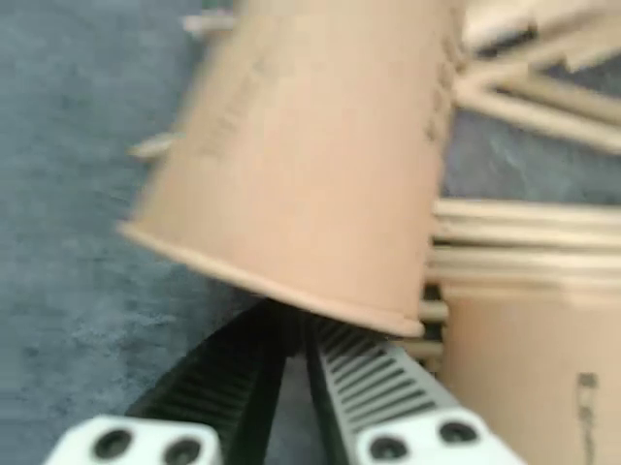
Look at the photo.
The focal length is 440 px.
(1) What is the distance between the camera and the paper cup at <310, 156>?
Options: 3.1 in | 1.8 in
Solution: 3.1 in
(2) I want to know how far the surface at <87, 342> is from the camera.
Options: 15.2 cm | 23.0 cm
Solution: 15.2 cm
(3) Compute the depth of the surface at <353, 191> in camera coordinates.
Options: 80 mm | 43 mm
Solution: 80 mm
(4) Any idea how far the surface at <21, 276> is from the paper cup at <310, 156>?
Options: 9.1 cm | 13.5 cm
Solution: 13.5 cm
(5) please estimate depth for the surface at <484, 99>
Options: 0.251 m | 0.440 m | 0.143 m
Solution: 0.143 m
